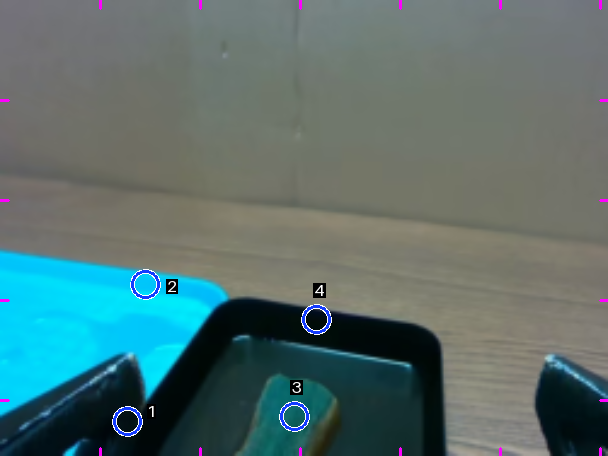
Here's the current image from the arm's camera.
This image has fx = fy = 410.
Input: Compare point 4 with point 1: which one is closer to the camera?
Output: point 1
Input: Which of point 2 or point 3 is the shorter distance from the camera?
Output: Point 3 is the nearer one.
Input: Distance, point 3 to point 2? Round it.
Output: Around 25cm.
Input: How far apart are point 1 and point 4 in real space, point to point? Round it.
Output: Close to 26cm.
